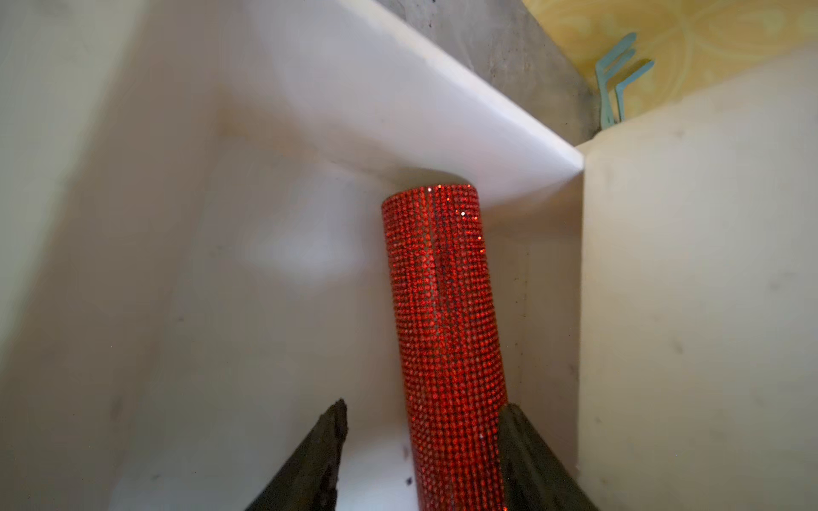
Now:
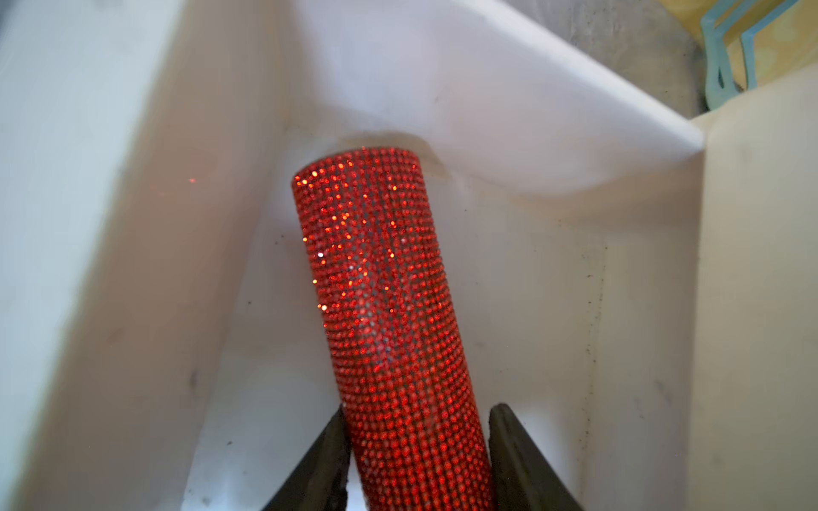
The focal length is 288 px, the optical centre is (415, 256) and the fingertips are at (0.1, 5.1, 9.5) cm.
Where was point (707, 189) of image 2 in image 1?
[586, 203]
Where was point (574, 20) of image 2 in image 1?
[493, 55]
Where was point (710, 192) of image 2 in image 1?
[587, 205]
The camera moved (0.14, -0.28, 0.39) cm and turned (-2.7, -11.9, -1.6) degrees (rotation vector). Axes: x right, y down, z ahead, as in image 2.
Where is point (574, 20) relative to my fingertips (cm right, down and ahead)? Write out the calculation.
Match in image 1: (493, 55)
Lens distortion: small
Corrected for the turn = (493, 55) rotated by (2.7, 11.9, 1.6) degrees = (573, 18)
Disparity in y = 18 - 20 = -2 px, too small to triangulate
Depth by eye ≈ 17.0 cm
Right of the camera ≈ 9.4 cm
Down from the camera ≈ -13.0 cm
From the fingertips = (right, down, depth) - fingertips = (9.4, -13.0, 17.0) - (0.1, 5.1, 9.5) = (9.3, -18.1, 7.5) cm
Would the fingertips close on that exact spot? no
